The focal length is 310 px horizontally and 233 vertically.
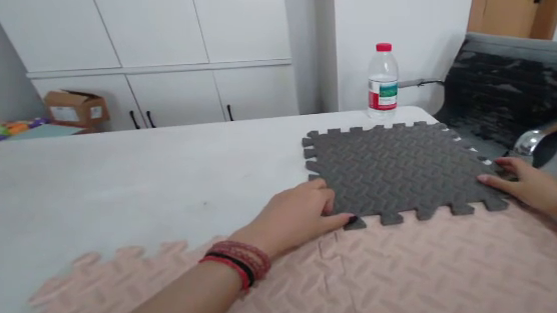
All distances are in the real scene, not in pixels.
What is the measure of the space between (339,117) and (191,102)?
1.074 meters

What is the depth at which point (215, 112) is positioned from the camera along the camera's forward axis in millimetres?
1630

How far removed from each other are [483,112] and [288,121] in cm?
85.1

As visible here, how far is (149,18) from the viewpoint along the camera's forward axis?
122.7 cm

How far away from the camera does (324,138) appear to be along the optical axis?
0.632 m

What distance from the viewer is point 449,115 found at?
1.226 meters

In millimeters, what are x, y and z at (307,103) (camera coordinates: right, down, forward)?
(209, -510, 2300)

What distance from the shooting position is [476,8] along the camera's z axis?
1103 millimetres

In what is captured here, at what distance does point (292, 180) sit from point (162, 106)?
129.1cm

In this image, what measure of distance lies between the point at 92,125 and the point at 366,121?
1.295 meters

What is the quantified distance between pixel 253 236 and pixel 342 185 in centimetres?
18.0

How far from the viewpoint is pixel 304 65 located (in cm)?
203.9

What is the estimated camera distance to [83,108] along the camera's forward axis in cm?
138.0

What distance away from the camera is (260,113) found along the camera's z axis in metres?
1.630

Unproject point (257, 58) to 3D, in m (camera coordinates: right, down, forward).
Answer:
(-0.101, -0.571, 1.334)

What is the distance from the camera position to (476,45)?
98.4cm

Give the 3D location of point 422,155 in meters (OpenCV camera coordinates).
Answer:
(0.251, 0.002, 0.535)

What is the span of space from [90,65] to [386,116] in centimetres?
134.2
